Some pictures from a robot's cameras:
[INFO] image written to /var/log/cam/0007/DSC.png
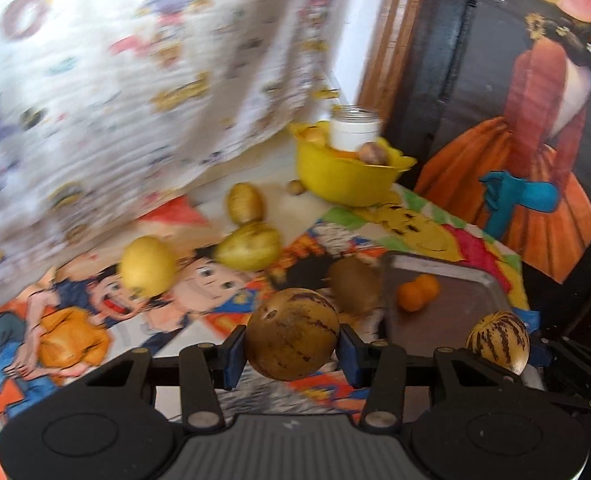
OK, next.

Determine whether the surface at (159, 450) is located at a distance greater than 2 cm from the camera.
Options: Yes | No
Yes
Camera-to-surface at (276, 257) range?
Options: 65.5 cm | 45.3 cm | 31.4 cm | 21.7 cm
31.4 cm
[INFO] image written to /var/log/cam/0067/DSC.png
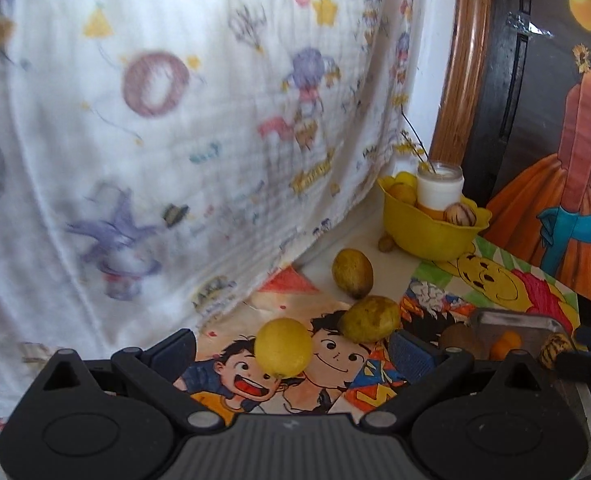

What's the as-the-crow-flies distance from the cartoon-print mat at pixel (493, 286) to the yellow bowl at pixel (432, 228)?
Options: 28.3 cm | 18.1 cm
18.1 cm
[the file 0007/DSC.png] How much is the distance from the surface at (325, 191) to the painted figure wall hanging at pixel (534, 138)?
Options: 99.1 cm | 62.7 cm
62.7 cm
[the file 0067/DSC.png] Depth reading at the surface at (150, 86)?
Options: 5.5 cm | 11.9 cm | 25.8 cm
11.9 cm
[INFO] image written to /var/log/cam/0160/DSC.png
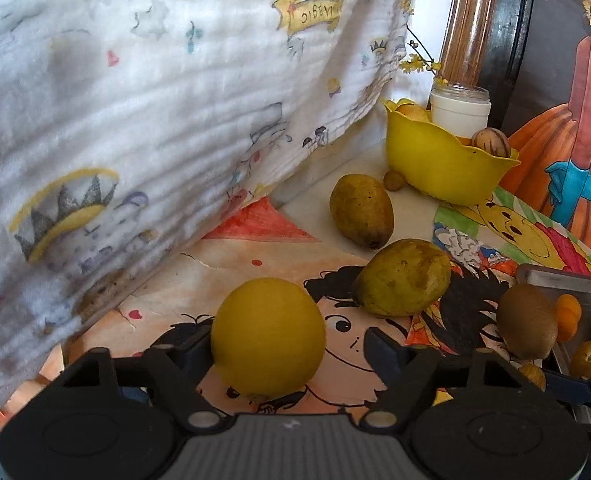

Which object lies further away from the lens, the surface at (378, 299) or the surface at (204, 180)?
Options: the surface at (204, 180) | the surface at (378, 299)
the surface at (378, 299)
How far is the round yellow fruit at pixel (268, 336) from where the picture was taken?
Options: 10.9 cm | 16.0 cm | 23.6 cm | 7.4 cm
10.9 cm
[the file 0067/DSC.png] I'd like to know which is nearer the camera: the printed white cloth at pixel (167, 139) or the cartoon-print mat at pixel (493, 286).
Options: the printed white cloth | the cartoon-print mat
the printed white cloth
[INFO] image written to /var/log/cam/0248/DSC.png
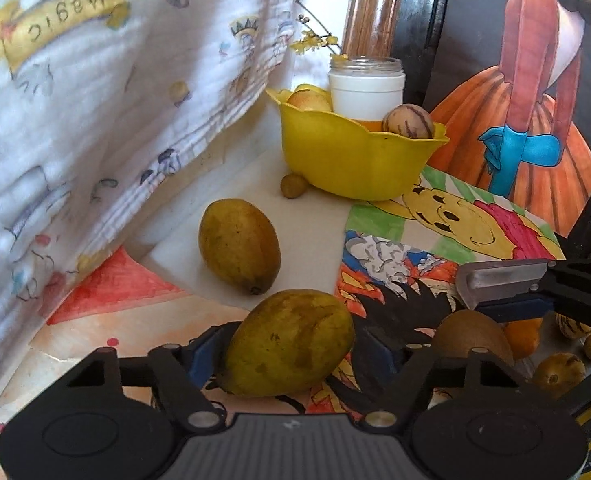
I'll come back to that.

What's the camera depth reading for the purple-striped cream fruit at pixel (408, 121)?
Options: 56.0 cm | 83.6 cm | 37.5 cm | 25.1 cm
25.1 cm
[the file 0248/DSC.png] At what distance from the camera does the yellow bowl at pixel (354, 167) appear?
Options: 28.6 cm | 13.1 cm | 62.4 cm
28.6 cm
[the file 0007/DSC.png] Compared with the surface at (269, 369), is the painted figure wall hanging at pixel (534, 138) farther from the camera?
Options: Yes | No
Yes
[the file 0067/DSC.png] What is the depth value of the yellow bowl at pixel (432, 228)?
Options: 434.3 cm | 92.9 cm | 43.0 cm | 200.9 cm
43.0 cm
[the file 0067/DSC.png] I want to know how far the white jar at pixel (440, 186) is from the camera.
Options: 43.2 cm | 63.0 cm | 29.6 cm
43.2 cm
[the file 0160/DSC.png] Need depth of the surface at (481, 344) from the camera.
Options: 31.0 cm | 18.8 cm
18.8 cm
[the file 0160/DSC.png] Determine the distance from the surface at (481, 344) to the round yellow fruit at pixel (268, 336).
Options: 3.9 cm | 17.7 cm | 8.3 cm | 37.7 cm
17.7 cm
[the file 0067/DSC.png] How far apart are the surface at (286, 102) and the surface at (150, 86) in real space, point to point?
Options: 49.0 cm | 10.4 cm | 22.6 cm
10.4 cm
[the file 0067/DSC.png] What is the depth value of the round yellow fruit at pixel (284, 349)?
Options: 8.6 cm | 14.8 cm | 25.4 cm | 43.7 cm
25.4 cm
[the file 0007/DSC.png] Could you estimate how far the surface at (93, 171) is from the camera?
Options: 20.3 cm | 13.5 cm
20.3 cm
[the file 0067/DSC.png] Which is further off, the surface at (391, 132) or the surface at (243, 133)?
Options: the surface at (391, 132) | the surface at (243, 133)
the surface at (391, 132)
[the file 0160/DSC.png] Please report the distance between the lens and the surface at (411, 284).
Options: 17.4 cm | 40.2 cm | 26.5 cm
17.4 cm
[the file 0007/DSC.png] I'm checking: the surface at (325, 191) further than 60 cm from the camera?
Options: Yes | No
No
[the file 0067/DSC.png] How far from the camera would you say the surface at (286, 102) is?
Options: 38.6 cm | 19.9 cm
19.9 cm
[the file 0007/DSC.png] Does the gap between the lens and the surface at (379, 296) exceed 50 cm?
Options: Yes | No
No
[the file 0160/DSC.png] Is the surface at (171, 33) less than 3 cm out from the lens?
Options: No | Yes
No
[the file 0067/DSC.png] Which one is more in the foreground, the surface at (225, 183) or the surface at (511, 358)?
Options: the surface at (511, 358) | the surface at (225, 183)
the surface at (511, 358)
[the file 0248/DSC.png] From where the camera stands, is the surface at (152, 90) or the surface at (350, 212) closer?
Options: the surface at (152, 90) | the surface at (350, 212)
the surface at (152, 90)
